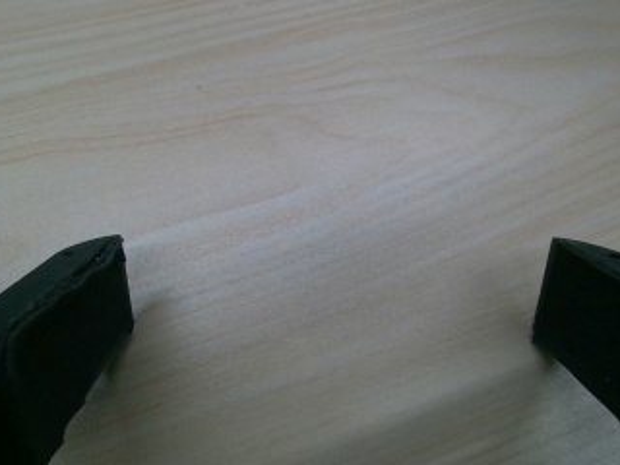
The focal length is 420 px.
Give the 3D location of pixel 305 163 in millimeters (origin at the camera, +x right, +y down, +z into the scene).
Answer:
(-2, -19, 117)

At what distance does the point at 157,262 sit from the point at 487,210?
86mm

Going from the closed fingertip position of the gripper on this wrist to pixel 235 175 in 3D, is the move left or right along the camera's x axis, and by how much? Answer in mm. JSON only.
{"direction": "left", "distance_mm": 26}

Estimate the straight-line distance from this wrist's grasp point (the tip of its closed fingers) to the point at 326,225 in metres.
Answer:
0.010

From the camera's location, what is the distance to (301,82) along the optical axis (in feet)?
0.429

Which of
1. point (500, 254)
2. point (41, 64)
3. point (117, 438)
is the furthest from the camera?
point (41, 64)

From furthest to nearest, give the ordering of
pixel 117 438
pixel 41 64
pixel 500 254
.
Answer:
pixel 41 64, pixel 500 254, pixel 117 438

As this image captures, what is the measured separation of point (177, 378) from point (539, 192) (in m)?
0.104

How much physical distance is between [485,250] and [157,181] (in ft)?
0.289

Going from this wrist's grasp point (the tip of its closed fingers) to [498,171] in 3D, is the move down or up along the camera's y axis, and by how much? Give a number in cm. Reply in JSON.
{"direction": "up", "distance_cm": 2.4}

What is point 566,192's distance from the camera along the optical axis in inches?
4.56

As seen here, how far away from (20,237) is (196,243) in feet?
0.151

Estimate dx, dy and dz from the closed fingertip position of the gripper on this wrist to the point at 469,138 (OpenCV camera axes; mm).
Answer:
(41, -35, 9)

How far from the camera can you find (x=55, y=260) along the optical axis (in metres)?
0.074

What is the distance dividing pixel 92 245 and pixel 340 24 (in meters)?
0.110

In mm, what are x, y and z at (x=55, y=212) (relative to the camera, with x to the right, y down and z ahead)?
(-68, -5, 109)

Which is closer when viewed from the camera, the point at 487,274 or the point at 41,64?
the point at 487,274

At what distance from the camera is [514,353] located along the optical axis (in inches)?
3.80

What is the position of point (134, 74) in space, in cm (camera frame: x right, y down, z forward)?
(-5.6, -5.0, 13.1)

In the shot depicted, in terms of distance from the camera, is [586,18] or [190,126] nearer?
[190,126]

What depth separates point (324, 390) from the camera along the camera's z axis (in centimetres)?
9.2

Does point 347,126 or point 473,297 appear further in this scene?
point 347,126

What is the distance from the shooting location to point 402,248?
0.352 ft

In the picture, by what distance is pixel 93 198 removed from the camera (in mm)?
111

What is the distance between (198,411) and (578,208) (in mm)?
108

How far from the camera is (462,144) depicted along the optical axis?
12.2 cm

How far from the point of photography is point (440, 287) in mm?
103
